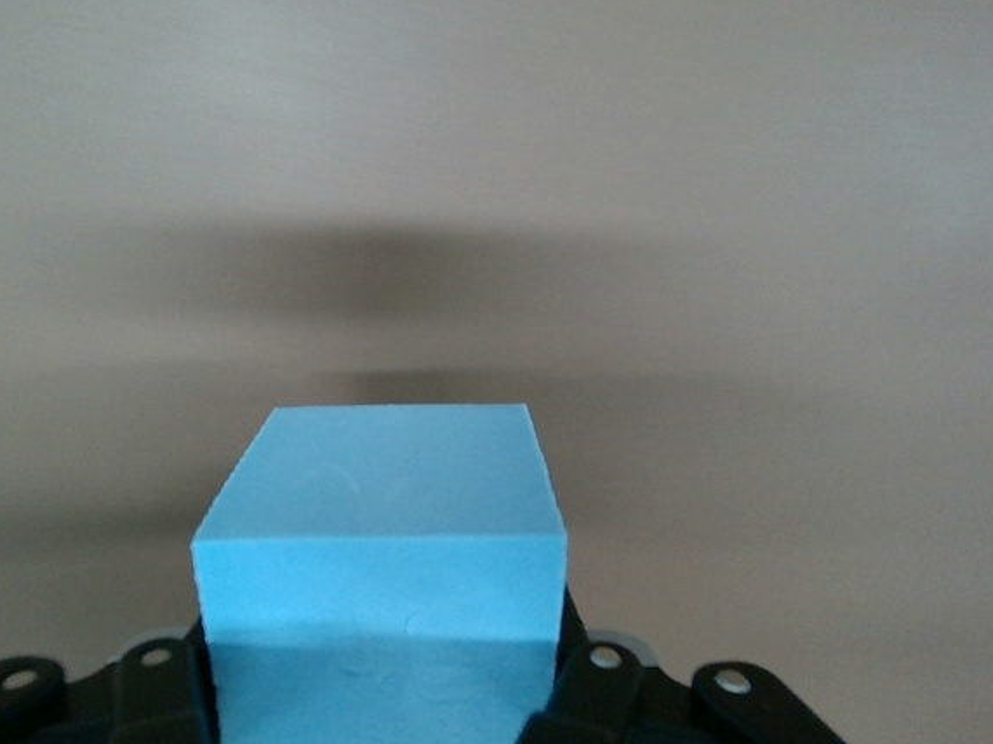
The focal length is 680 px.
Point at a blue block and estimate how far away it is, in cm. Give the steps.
Pixel: (379, 548)
Edge pixels: (195, 574), (564, 574)
Apparent size = 564 - 195 = 369 px
Physical size ~ 6.0 cm
Distance from the camera = focal length * physical size / apparent size = 680 * 6.0 / 369 = 11.1 cm
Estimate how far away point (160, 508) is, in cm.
23.3
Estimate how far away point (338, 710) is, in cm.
11.7
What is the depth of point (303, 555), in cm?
10.8
